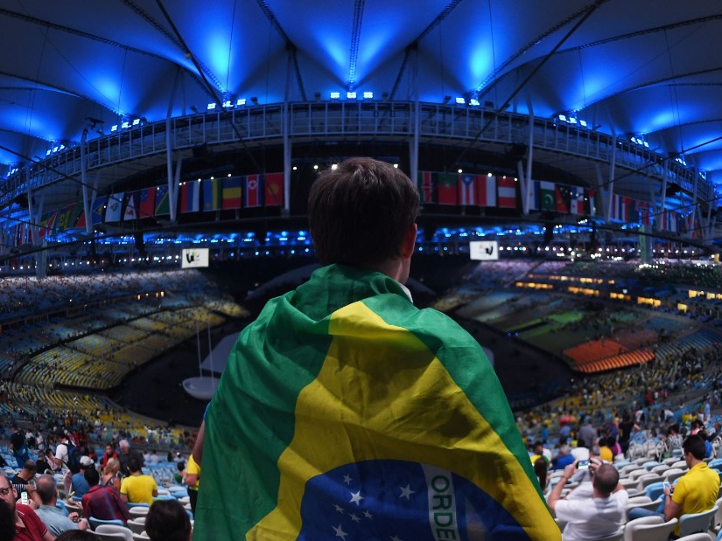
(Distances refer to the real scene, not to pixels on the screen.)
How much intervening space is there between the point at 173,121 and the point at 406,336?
25.3 meters

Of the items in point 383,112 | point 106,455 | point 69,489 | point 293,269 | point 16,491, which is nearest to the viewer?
point 16,491

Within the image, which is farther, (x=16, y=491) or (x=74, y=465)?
(x=74, y=465)

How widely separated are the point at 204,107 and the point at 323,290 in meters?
26.8

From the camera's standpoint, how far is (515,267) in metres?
43.8

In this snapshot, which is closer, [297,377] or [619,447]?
[297,377]

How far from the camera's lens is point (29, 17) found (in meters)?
17.7

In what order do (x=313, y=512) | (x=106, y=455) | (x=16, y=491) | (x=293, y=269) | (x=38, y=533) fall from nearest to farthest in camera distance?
1. (x=313, y=512)
2. (x=38, y=533)
3. (x=16, y=491)
4. (x=106, y=455)
5. (x=293, y=269)

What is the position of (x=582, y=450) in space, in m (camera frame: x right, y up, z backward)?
(3.22, -2.62, -8.53)

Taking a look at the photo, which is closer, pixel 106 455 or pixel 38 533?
pixel 38 533

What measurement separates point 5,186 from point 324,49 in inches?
814

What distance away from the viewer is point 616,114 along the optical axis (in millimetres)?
27803

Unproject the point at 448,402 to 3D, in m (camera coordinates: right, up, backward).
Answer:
(0.14, -0.21, -0.94)

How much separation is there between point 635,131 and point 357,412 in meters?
31.5

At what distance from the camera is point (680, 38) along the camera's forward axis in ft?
64.1

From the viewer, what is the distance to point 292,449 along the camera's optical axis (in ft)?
3.56

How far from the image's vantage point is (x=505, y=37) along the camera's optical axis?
20570 millimetres

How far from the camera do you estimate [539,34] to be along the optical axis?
19700 mm

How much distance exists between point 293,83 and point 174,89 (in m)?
4.99

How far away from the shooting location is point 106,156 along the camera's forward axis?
25.5m

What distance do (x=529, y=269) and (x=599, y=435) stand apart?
30427 millimetres

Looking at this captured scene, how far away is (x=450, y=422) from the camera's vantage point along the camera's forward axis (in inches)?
37.4

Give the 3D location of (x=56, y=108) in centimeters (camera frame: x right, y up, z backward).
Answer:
(-1302, 692, -2530)
